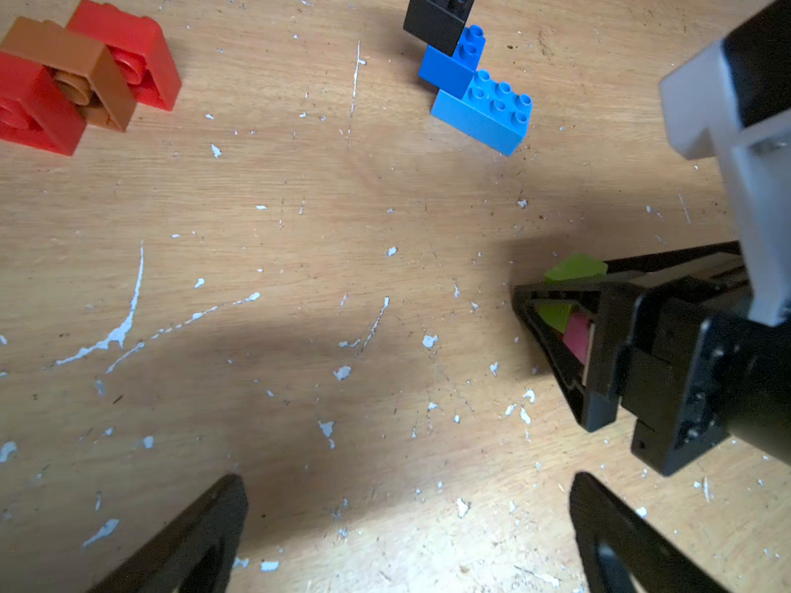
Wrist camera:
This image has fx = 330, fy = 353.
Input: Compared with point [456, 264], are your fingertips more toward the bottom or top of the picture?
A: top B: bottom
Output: B: bottom
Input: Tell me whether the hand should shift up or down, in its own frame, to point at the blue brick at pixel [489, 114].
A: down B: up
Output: B: up
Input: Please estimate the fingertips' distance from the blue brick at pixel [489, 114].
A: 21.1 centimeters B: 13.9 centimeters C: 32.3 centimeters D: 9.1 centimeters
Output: A: 21.1 centimeters
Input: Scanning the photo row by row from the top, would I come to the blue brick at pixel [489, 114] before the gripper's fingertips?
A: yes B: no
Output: A: yes
